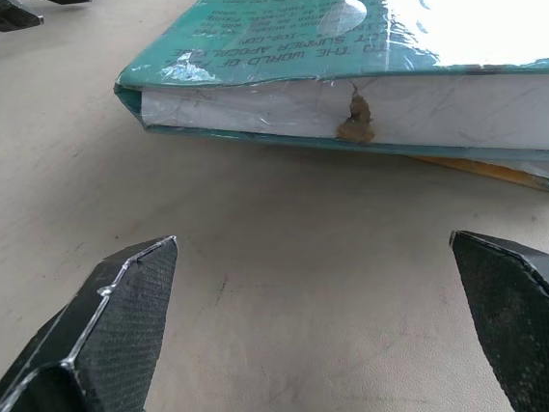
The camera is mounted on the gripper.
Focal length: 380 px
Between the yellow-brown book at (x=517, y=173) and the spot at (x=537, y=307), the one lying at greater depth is the yellow-brown book at (x=517, y=173).
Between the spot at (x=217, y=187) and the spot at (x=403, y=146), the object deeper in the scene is the spot at (x=217, y=187).
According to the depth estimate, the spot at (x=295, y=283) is 133 mm from the camera.
